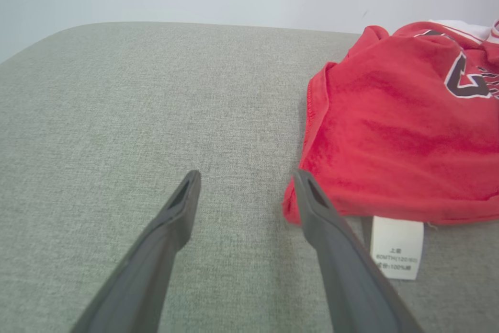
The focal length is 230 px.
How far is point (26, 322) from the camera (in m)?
0.109
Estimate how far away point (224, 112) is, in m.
0.193
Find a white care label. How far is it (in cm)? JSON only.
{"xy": [396, 240], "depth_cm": 13.0}
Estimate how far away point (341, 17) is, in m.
0.513
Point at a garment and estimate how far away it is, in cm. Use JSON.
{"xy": [426, 149], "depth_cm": 15.7}
